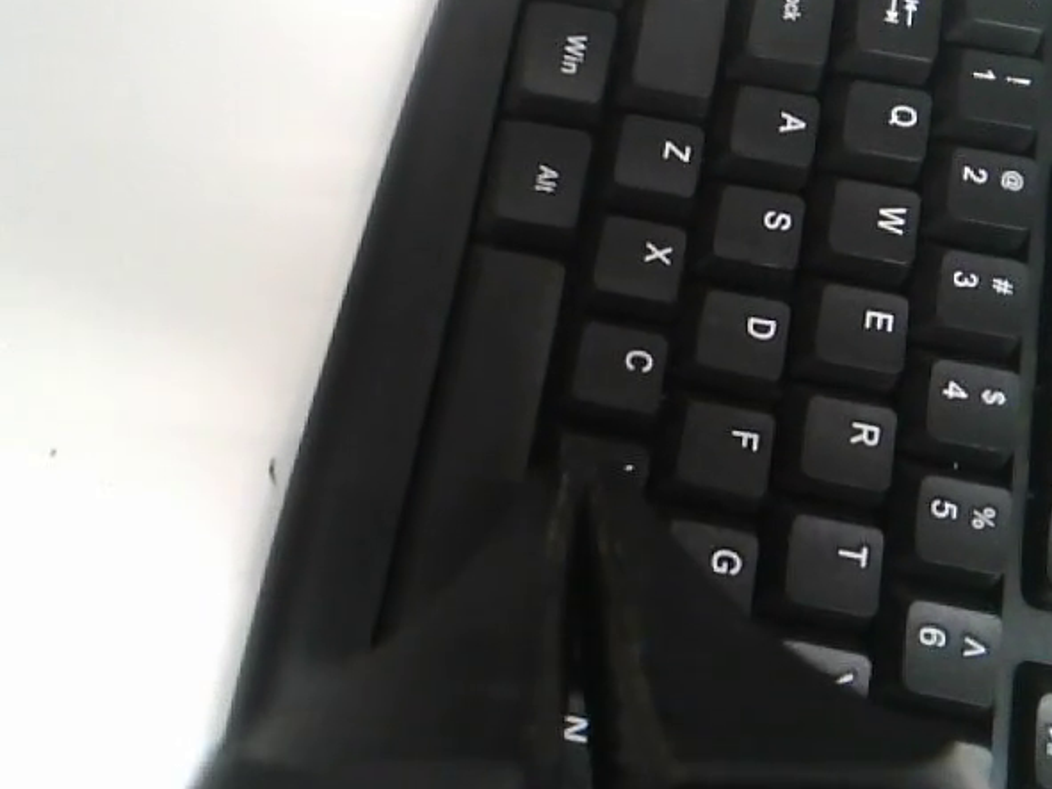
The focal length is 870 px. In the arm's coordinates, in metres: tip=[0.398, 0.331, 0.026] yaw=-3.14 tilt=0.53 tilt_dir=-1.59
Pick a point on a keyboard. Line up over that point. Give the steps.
Keyboard: at (753, 228)
Spot straight below the gripper: (573, 565)
Offset right in the picture ~ 0.030 m
Offset up in the picture ~ 0.057 m
Picture right, in the arm's axes = (cos(yaw), sin(yaw)) = (cos(-3.14), sin(-3.14)) = (-1.000, -0.002)
Picture up, in the arm's axes = (-sin(yaw), cos(yaw)) = (0.002, -1.000)
Move = offset right * picture right + offset up * picture up = 0.030 * (-1.000, -0.002) + 0.057 * (0.002, -1.000) = (-0.030, -0.057) m
New position = tip + move = (0.398, 0.331) + (-0.030, -0.057) = (0.368, 0.274) m
Length of the move = sqrt((-0.030)**2 + (-0.057)**2) = 0.064 m
Lined up to begin with (within 0.02 m)? 0.064 >= 0.02, so no
